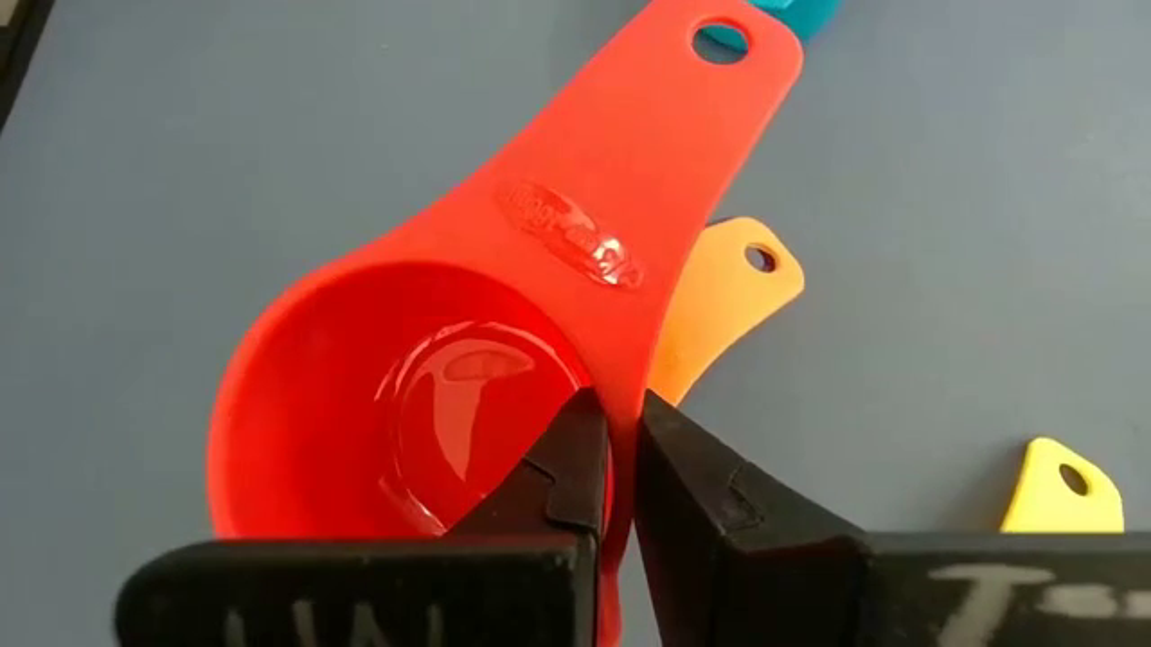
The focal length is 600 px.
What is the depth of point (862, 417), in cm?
17.7
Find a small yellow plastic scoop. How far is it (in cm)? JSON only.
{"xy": [1065, 502], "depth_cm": 15.9}
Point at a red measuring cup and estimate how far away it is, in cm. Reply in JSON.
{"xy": [409, 365], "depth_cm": 13.1}
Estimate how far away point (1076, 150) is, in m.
0.20
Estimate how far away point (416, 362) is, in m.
0.13
